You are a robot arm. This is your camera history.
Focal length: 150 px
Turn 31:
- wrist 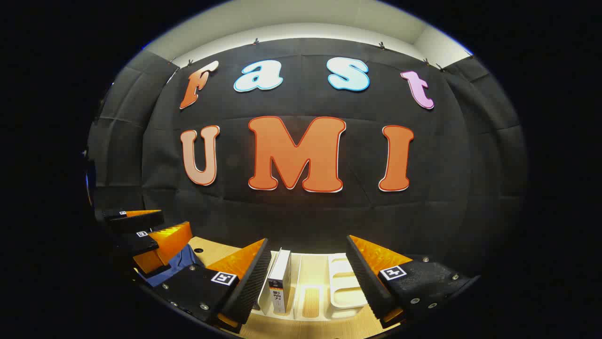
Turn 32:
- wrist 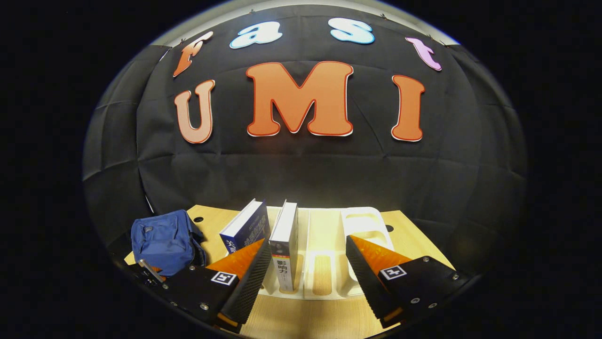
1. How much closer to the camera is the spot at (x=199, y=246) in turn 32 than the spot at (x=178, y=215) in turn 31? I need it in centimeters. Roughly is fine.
29 cm
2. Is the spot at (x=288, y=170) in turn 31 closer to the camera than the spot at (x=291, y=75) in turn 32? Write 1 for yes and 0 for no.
0
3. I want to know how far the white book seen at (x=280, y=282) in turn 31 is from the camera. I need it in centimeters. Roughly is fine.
23 cm
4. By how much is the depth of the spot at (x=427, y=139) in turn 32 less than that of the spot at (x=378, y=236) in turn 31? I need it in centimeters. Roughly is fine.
14 cm
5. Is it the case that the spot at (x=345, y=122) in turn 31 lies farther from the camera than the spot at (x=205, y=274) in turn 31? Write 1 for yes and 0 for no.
1
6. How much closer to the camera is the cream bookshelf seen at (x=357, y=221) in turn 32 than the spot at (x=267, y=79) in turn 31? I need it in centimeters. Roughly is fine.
18 cm
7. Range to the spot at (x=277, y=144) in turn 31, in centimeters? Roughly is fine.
52 cm
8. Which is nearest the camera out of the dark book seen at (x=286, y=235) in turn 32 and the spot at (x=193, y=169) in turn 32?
the dark book seen at (x=286, y=235) in turn 32
